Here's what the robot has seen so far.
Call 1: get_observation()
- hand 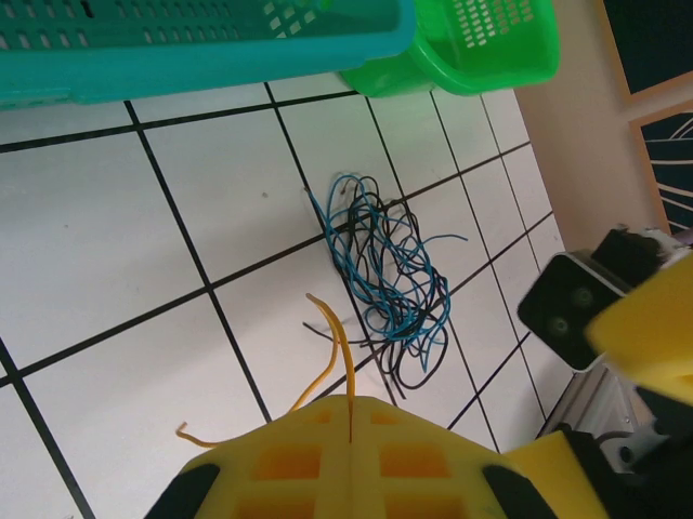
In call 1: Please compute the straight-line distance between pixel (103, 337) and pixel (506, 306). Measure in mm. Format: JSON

{"answer_mm": 393}

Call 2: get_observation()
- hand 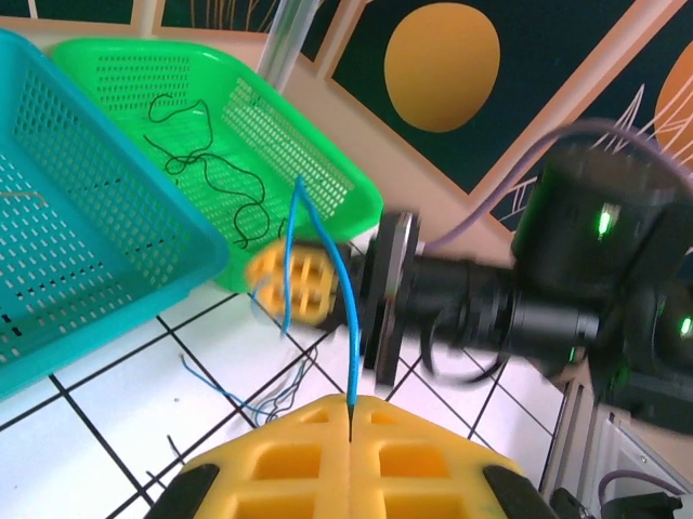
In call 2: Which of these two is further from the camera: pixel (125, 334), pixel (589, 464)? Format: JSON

{"answer": "pixel (589, 464)"}

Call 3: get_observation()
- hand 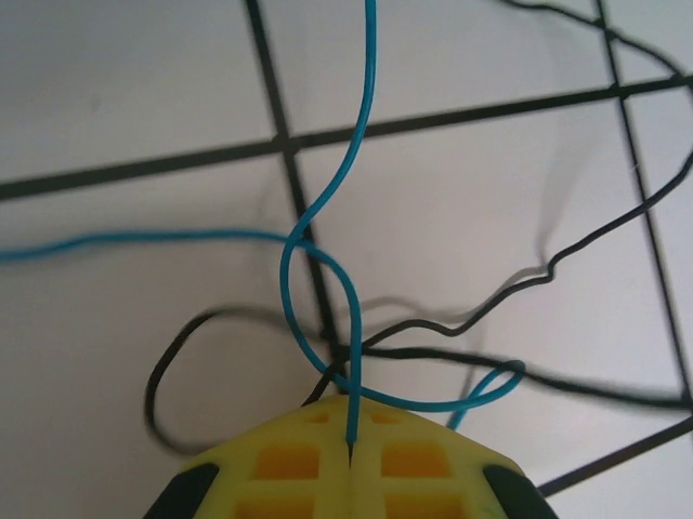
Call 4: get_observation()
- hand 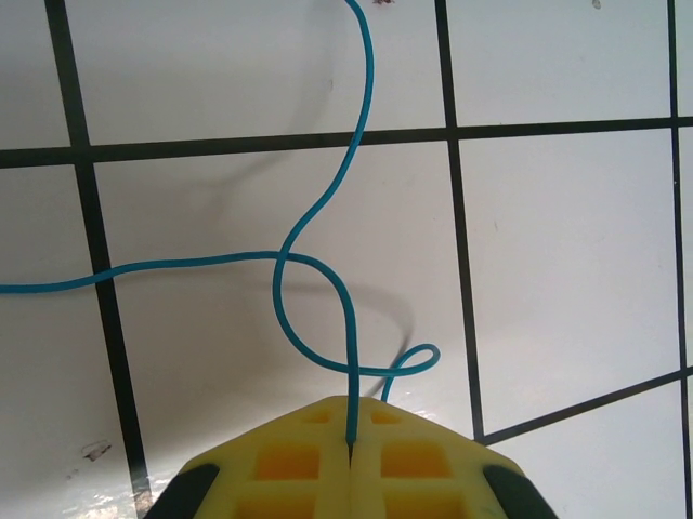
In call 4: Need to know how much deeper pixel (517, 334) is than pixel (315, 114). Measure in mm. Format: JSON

{"answer_mm": 27}

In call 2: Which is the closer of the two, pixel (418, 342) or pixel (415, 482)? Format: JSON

{"answer": "pixel (415, 482)"}

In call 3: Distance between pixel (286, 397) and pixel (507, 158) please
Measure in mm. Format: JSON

{"answer_mm": 82}

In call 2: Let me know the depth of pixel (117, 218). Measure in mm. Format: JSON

{"answer_mm": 418}

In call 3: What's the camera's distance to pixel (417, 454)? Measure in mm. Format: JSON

{"answer_mm": 72}

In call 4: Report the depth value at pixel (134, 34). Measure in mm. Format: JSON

{"answer_mm": 100}

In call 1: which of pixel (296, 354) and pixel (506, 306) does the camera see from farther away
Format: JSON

{"answer": "pixel (506, 306)"}

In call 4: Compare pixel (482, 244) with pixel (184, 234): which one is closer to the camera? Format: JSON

{"answer": "pixel (184, 234)"}

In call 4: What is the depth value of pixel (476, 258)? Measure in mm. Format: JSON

{"answer_mm": 135}

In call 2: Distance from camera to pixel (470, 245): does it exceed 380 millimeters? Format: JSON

{"answer": true}

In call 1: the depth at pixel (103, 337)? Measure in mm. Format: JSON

{"answer_mm": 214}

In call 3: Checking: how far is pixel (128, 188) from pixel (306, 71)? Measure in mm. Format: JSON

{"answer_mm": 48}

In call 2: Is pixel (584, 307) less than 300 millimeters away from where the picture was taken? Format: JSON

{"answer": true}

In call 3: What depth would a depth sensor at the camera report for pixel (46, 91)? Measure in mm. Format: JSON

{"answer_mm": 86}

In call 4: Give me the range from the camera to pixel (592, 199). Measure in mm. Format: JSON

{"answer_mm": 150}

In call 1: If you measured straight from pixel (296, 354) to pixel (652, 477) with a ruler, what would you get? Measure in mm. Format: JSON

{"answer_mm": 196}

